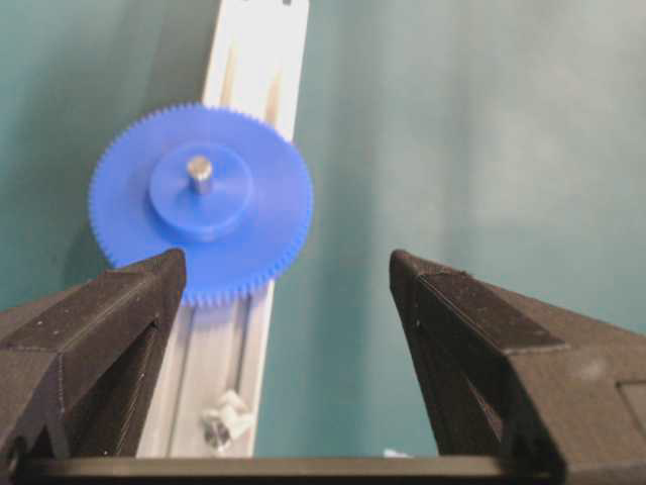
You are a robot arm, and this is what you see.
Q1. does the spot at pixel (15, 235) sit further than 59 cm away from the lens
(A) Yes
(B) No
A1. (B)

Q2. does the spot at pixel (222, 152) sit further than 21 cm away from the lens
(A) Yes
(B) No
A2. (A)

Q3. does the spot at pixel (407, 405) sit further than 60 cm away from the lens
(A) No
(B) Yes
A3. (A)

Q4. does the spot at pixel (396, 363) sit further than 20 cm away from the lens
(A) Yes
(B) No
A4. (A)

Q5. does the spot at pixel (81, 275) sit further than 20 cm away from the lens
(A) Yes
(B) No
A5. (A)

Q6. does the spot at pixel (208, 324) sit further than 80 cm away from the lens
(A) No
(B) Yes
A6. (A)

